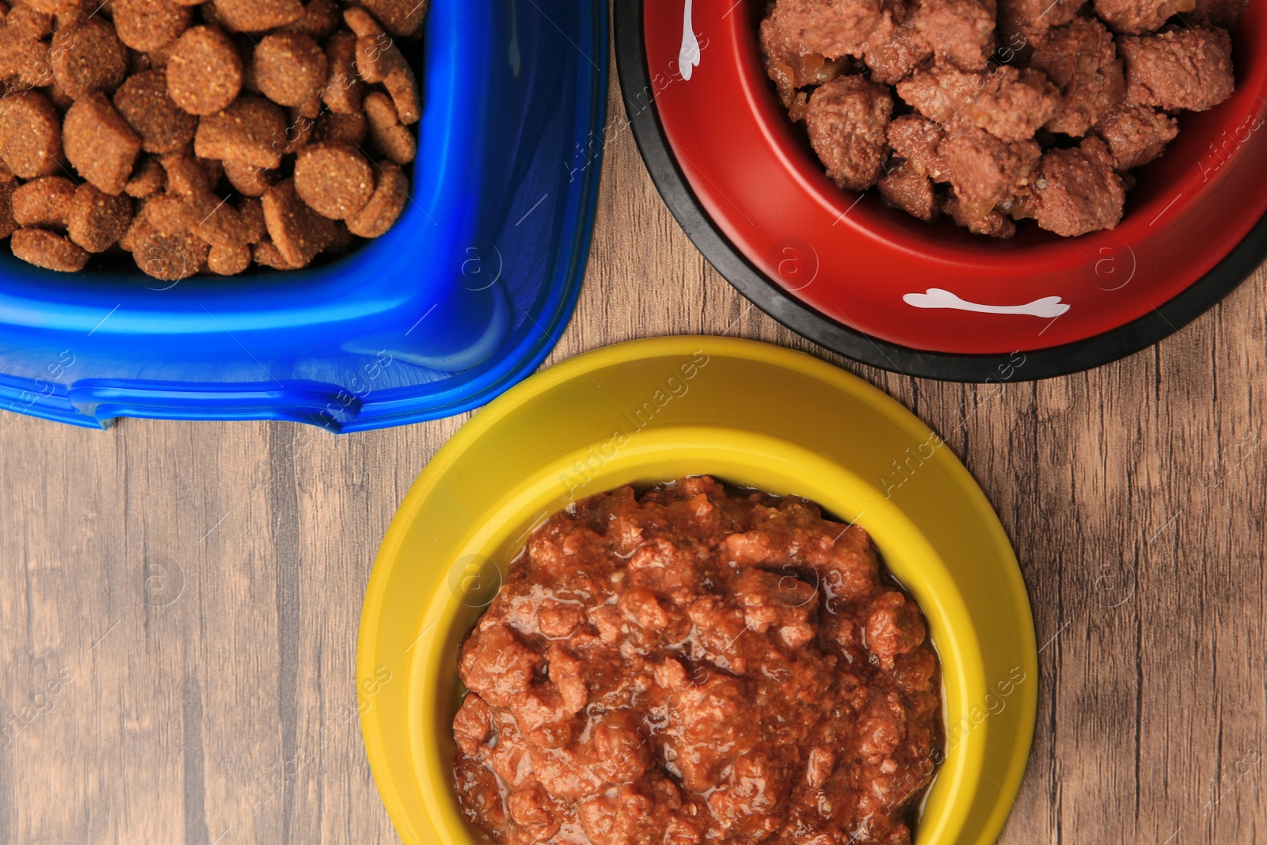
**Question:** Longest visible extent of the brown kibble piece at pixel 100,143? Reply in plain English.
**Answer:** I'd put the brown kibble piece at pixel 100,143 at 0.8 inches.

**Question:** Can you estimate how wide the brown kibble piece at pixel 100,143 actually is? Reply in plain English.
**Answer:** Something like 0.5 inches.

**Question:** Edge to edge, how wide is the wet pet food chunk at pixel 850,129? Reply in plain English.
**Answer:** Just about 0.7 inches.

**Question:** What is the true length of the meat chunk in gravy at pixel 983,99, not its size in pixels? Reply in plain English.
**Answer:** It comes to about 1.3 inches.

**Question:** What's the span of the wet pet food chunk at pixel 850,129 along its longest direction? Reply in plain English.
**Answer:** Around 1.0 inches, longest side.

